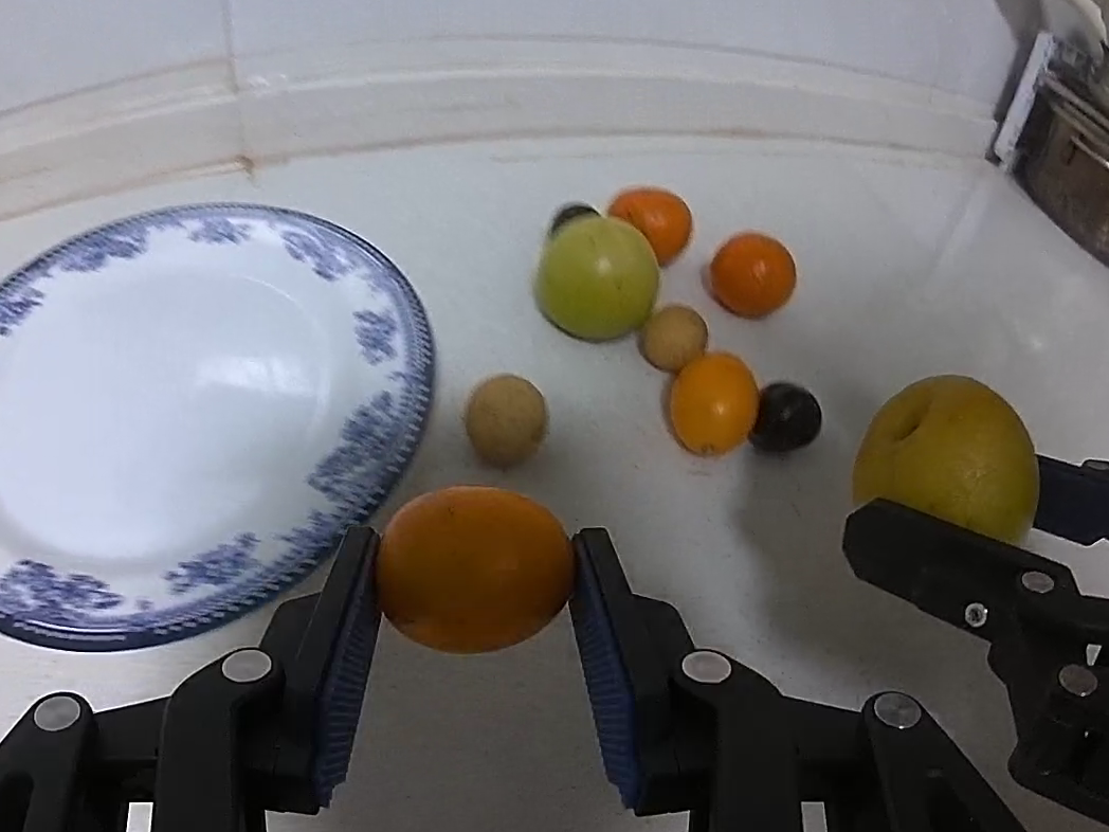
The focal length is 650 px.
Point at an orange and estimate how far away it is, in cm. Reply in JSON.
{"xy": [471, 565], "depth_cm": 10.3}
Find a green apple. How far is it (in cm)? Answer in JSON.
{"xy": [597, 278], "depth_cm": 23.9}
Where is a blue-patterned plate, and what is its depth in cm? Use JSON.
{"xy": [164, 594], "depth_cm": 16.3}
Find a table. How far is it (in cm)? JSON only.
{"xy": [852, 253], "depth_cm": 33.3}
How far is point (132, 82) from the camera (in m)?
0.304
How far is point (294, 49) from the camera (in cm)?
32.3
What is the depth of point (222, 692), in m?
0.071
